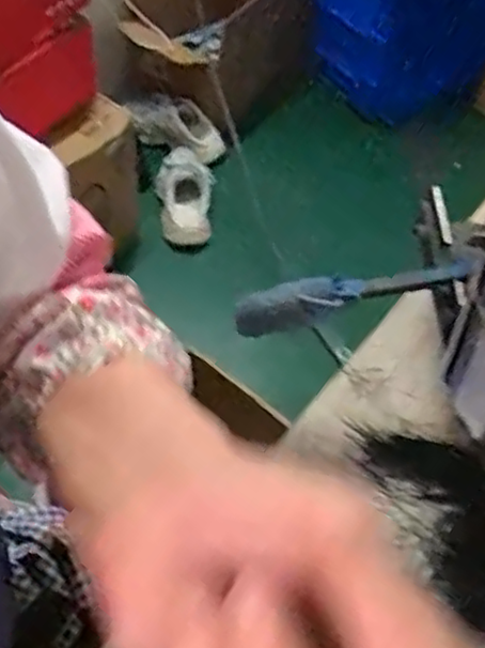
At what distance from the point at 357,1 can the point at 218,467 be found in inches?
60.01

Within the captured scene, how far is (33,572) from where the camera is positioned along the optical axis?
0.469 meters

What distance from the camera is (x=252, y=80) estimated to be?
1.684 meters

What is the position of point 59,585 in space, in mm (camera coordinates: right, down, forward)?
(-119, 170, 466)

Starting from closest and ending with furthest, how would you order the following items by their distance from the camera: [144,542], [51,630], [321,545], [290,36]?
[321,545] → [144,542] → [51,630] → [290,36]

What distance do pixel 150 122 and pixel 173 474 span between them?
1458mm

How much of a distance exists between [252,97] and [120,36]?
0.335m

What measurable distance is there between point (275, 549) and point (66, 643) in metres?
0.319

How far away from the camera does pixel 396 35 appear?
1367mm

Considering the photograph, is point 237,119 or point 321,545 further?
point 237,119

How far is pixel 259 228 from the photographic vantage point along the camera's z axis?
1511 mm

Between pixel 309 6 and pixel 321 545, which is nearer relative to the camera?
pixel 321 545

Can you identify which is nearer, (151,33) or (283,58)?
(151,33)

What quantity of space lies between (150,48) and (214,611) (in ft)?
4.780

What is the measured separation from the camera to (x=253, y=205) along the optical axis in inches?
59.79

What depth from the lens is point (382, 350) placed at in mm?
508

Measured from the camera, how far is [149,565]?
0.204 m

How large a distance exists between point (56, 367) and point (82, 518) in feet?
0.268

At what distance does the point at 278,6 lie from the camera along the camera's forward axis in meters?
1.641

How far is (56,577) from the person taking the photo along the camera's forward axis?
18.44 inches

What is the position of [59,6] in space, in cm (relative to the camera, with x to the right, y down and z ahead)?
(-29.0, -50.1, 113.5)

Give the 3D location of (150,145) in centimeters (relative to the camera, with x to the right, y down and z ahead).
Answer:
(-20.3, -39.0, 157.9)

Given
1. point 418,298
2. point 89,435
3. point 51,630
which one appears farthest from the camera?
point 418,298
